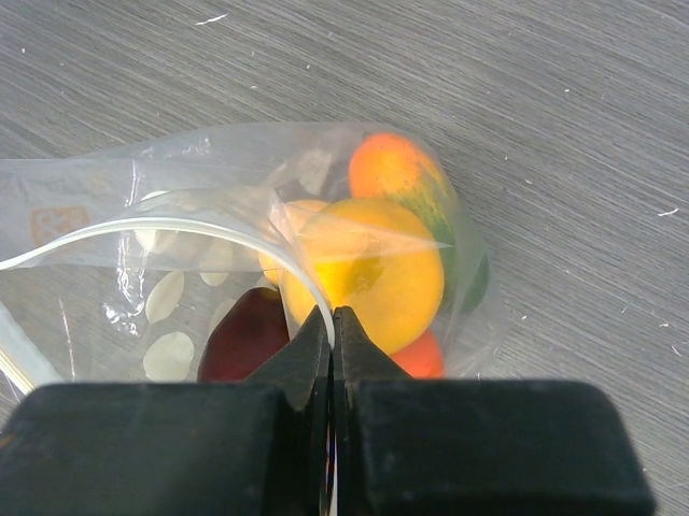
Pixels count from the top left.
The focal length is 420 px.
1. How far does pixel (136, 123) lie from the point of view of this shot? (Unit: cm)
I'd say 32.1 cm.
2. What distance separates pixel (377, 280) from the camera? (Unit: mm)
211 mm, roughly.
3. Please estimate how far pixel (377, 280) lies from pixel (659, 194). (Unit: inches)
Straight line: 8.0 in.
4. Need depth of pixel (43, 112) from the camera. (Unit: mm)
Somewhere near 333 mm.
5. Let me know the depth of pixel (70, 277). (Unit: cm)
It's about 34.2 cm away.
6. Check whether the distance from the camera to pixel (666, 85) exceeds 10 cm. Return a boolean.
True
